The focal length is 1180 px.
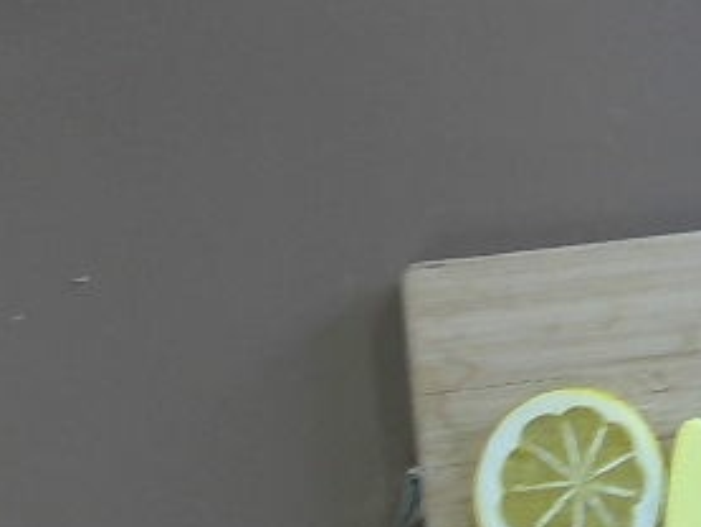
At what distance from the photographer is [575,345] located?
1.198ft

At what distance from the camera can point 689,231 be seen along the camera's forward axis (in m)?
0.385

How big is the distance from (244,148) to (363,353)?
0.077 m

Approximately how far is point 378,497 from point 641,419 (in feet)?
0.284

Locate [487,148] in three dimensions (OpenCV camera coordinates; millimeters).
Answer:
(45, -38, 388)

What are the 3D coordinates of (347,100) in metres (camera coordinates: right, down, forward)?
(-0.001, -0.054, 0.390)

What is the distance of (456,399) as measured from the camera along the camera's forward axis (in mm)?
363

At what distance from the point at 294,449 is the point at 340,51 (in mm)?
131

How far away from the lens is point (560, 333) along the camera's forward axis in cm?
36.6

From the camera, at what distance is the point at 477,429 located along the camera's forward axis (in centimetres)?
36.2

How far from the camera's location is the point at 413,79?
391 millimetres

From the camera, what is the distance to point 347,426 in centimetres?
37.6

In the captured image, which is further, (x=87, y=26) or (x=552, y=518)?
(x=87, y=26)

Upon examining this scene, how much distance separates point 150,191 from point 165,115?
0.025 metres

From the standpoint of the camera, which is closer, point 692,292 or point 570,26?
point 692,292

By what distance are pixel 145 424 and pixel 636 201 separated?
6.86 inches

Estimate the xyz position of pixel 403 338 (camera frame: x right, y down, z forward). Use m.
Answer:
(0.017, 0.024, 0.380)

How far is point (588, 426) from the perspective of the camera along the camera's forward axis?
35.8 cm

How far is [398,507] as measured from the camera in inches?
14.65

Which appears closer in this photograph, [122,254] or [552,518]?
[552,518]

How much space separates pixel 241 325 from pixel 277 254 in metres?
0.025
